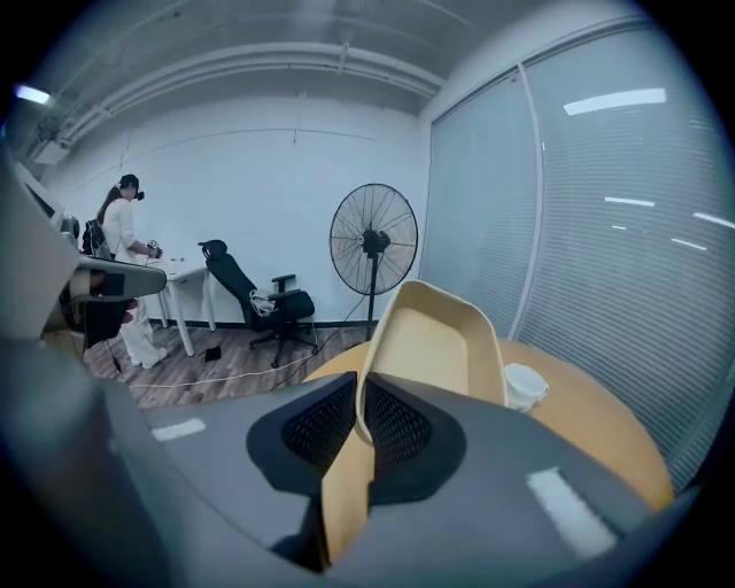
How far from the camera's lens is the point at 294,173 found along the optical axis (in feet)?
4.56

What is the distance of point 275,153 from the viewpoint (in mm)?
1277

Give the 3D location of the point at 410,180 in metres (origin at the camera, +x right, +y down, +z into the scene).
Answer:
(0.470, -1.177, 1.651)

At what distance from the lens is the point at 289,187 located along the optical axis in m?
1.42

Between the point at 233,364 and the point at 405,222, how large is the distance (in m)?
1.71

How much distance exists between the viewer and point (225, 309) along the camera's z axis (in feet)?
5.15

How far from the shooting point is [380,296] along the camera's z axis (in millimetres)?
1936

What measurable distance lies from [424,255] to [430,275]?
211 millimetres

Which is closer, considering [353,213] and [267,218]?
[353,213]

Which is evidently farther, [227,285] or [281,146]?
[281,146]

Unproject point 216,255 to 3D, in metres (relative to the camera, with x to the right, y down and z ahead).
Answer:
(-1.127, -0.268, 1.059)

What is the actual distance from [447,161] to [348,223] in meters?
1.02

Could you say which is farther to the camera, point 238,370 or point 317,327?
point 317,327

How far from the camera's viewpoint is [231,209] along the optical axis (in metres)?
1.33

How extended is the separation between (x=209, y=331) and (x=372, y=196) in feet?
6.90

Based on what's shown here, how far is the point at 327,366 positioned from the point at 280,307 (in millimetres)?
981

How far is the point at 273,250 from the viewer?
1.55 meters

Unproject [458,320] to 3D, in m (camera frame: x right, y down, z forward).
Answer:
(0.096, 0.031, 0.169)

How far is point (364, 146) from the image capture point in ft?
4.77

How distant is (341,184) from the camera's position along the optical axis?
4.999ft

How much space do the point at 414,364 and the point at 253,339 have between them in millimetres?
1861
